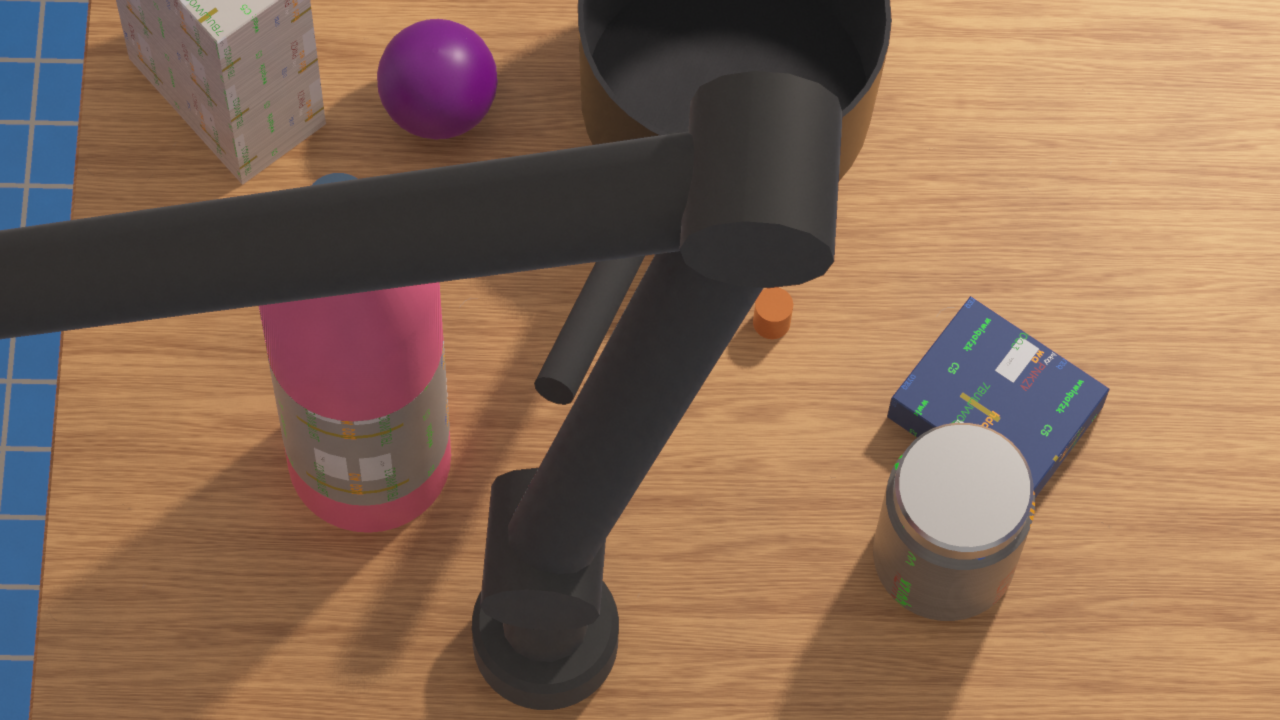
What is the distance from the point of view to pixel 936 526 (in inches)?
70.02

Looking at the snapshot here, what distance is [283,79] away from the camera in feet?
6.22

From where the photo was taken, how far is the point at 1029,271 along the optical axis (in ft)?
6.40

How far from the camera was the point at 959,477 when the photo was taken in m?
1.79

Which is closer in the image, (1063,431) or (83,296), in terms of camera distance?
(83,296)

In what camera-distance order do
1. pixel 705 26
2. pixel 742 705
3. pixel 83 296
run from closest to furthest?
pixel 83 296 < pixel 742 705 < pixel 705 26

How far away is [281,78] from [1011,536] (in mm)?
464

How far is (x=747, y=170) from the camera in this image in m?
1.31

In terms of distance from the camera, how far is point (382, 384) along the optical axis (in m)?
1.71

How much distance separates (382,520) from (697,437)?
178 millimetres

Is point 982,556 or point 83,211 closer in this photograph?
point 982,556

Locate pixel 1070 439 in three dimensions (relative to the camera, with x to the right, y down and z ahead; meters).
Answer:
(0.230, 0.042, 1.882)

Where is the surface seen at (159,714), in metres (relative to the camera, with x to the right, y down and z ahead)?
(-0.250, 0.185, 1.838)

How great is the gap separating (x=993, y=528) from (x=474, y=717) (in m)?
0.29

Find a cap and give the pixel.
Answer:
(773,313)

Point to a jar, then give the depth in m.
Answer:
(954, 521), 1.780 m

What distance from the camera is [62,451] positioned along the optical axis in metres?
1.90

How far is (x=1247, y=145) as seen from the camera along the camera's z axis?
198.7 cm

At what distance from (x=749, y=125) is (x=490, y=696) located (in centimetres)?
60.0
